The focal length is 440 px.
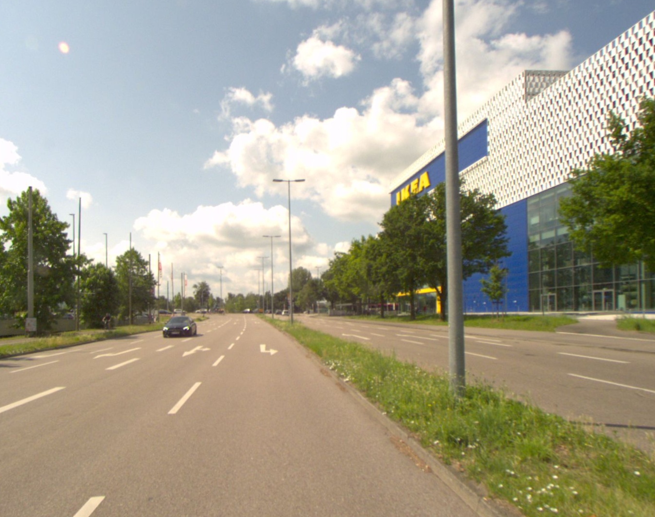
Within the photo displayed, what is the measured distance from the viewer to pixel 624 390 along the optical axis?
968 centimetres

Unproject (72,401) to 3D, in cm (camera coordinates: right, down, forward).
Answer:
(-499, 275, 761)

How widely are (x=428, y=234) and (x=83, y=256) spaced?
104 ft

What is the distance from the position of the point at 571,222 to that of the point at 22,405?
3420 cm

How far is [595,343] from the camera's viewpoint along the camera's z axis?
21.8 m

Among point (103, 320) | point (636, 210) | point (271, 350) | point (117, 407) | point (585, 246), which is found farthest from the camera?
point (103, 320)

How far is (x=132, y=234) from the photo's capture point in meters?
50.9

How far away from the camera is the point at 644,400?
334 inches

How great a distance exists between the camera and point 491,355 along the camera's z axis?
52.7 ft

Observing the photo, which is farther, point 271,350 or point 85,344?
point 85,344

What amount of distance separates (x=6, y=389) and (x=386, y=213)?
51.4m

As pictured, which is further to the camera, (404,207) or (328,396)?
(404,207)

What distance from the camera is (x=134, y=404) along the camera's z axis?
7.31 metres

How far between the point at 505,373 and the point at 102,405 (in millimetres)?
9427

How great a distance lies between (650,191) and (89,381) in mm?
27232

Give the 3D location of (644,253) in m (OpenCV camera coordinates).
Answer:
(18.46, -0.04, 30.01)

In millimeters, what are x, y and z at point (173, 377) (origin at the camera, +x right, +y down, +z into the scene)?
(-4058, 3067, 10665)

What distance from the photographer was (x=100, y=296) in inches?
1590

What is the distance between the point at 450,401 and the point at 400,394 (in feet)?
3.22

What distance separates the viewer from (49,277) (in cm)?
2842

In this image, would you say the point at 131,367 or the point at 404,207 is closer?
the point at 131,367

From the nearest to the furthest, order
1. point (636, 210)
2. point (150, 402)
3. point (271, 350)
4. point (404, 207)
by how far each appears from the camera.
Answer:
point (150, 402) → point (271, 350) → point (636, 210) → point (404, 207)

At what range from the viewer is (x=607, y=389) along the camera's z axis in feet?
31.0
